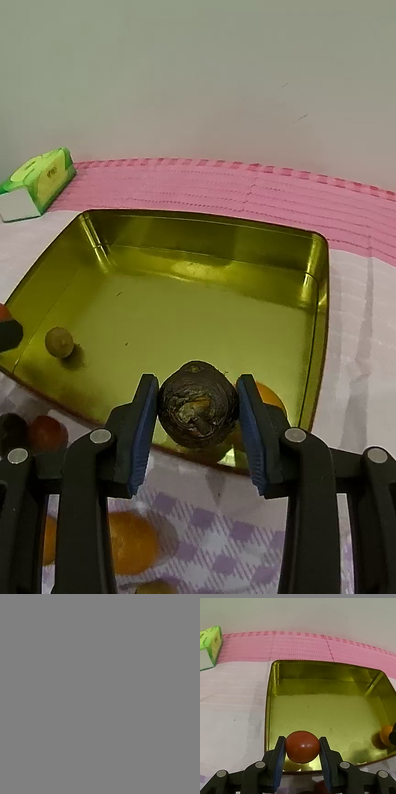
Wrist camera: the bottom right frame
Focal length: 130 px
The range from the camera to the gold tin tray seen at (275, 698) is 9.0 inches.
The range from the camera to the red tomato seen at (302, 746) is 3.9 inches.
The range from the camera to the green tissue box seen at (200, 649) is 8.6 inches.
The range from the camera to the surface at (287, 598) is 11.7 inches.
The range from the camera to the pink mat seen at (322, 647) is 13.7 inches.
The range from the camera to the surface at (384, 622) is 12.7 inches.
